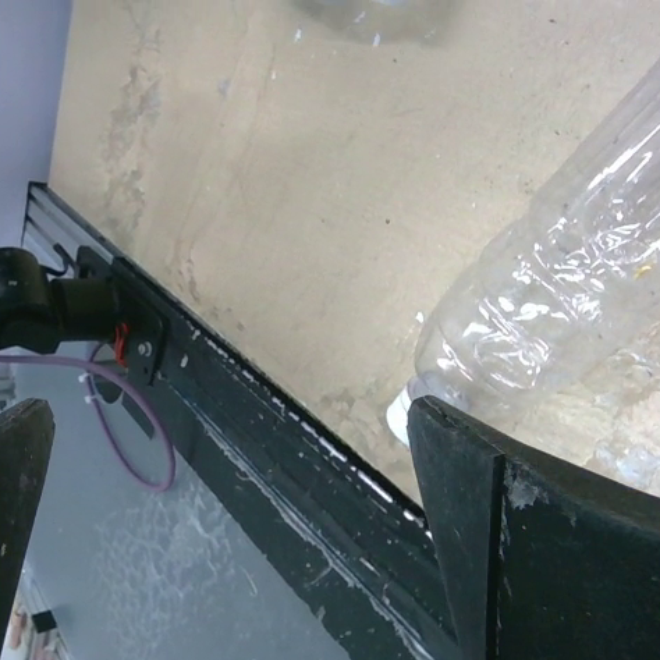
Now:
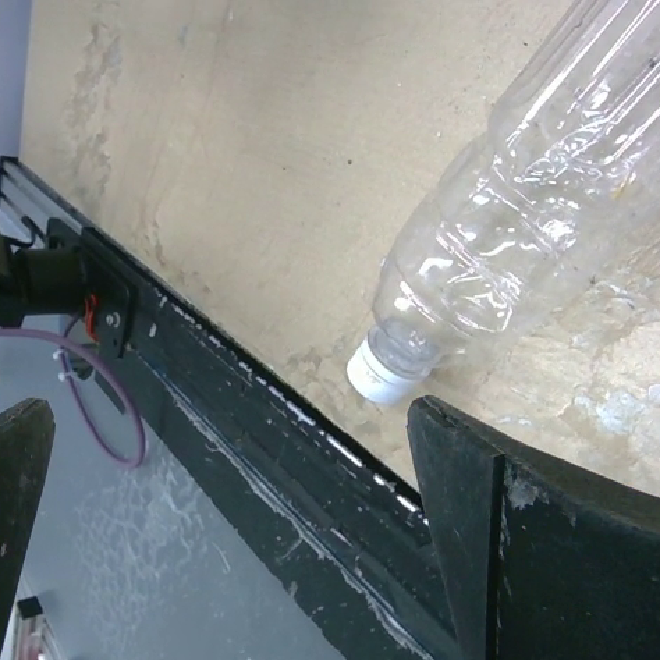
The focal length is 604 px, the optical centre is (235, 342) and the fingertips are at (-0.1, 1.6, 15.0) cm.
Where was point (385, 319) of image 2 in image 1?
[424, 372]
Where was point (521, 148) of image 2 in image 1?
[561, 240]
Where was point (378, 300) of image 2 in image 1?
[421, 356]
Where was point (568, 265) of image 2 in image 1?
[593, 333]
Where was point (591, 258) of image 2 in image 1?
[613, 328]
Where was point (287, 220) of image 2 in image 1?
[324, 269]
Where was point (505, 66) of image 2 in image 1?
[538, 150]
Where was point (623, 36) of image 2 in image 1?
[656, 154]
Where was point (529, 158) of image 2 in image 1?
[568, 249]
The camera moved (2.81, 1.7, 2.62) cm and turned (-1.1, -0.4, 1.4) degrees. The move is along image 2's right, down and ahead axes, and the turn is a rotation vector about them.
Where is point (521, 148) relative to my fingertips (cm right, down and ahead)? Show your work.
Match in image 1: (561, 240)
Lens distortion: small
Without the rotation = (561, 240) rotated by (1.1, 0.4, -1.4) degrees = (565, 220)
Disparity in y = 220 - 148 = 72 px
Pixels from centre = 220 - 342 = -122 px
Depth = (focal length * move down - pixels from centre * move ahead) / disparity = (604 * 1.7 - (-122) * 2.62) / 72 = (1026.8 - (-319.64)) / 72 = 1346.44 / 72 = 18.7 cm
Right of the camera = (x - centre x) * depth / focal length = (521 - 235) * 18.7 / 604 = 8.9 cm
Down from the camera = (y - centre y) * depth / focal length = (148 - 342) * 18.7 / 604 = -6.0 cm
From the fingertips = (right, down, depth) - fingertips = (8.9, -6.0, 18.7) - (-0.1, 1.6, 15.0) = (9.0, -7.6, 3.7) cm
Would closing now pinch that exact spot? no
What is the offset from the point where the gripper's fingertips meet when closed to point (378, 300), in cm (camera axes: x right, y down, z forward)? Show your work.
Match in image 1: (421, 356)
Lens distortion: small
Without the rotation = (421, 356) rotated by (1.1, 0.4, -1.4) degrees = (426, 340)
Disparity in x = 426 - 378 = 48 px
Pixels from centre = 426 - 235 = 191 px
Depth = (focal length * move right - pixels from centre * move ahead) / disparity = (604 * 2.81 - 191 * 2.62) / 48 = (1697.24 - 500.42) / 48 = 1196.82 / 48 = 24.9 cm
Right of the camera = (x - centre x) * depth / focal length = (378 - 235) * 24.9 / 604 = 5.9 cm
Down from the camera = (y - centre y) * depth / focal length = (300 - 342) * 24.9 / 604 = -1.7 cm
From the fingertips = (right, down, depth) - fingertips = (5.9, -1.7, 24.9) - (-0.1, 1.6, 15.0) = (6.0, -3.3, 9.9) cm
Would closing now pinch that exact spot? no
